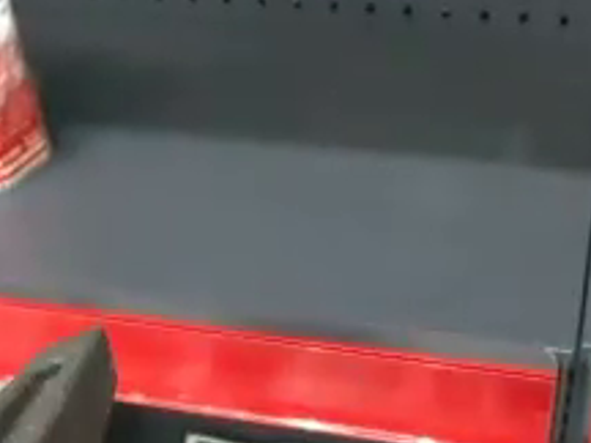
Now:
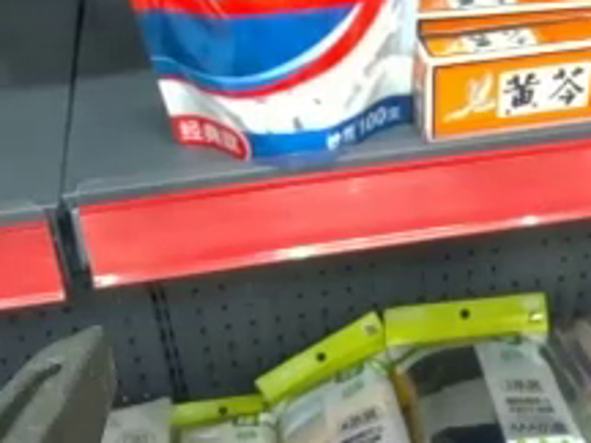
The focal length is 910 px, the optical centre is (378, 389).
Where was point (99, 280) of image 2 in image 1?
out of view
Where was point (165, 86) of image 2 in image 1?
out of view
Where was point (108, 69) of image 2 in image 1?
out of view
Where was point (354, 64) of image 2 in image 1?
out of view
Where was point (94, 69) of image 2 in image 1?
out of view
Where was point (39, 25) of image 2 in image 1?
[564, 85]
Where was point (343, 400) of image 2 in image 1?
out of view
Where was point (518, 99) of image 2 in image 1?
out of view
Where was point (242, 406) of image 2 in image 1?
out of view
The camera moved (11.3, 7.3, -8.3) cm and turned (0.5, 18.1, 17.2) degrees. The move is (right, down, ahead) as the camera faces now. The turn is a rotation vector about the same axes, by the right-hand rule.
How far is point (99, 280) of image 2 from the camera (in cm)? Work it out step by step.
Same point in image 1: out of view, so can't triangulate
Depth ≈ 43.7 cm
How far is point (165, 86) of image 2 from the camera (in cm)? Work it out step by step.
Same point in image 1: out of view, so can't triangulate
Depth ≈ 44.5 cm
